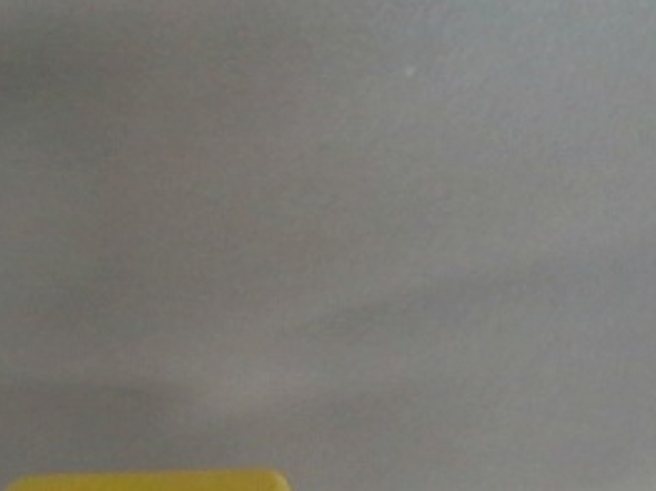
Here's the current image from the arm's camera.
Question: Say the depth of the surface at <470, 335>.
Answer: 219 millimetres.

Question: Estimate the camera's range to the surface at <520, 3>.
Answer: 198 millimetres.

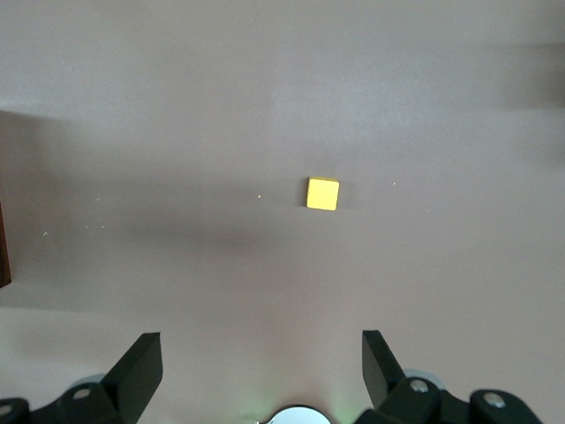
Question: Say the depth of the surface at <87, 146>.
Answer: 630 millimetres.

Question: Estimate the camera's range to the surface at <484, 226>.
Answer: 620 millimetres.

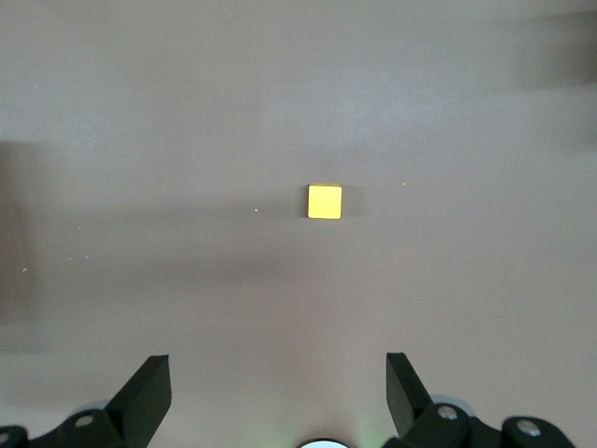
Question: Say the depth of the surface at <380, 185>.
Answer: 595 millimetres.

Question: Estimate the camera's range to the surface at <490, 46>.
Answer: 541 millimetres.

